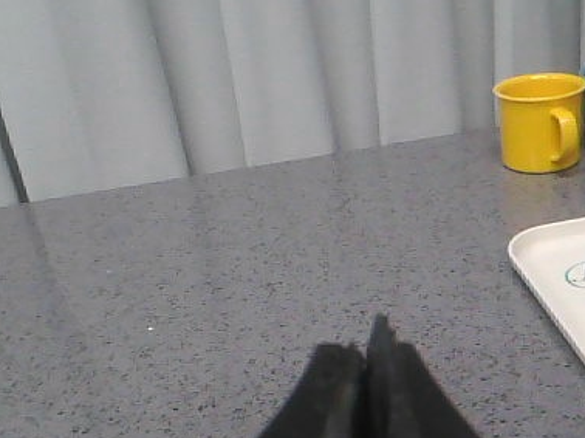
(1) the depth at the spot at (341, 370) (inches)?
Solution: Approx. 4.2 inches
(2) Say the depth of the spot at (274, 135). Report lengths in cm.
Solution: Approx. 74.9 centimetres
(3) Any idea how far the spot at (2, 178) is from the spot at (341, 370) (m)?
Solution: Approx. 0.707 metres
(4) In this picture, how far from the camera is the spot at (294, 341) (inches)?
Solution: Approx. 18.0 inches
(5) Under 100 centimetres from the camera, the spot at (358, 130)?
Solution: Yes
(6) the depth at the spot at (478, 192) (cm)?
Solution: Approx. 61.4 centimetres
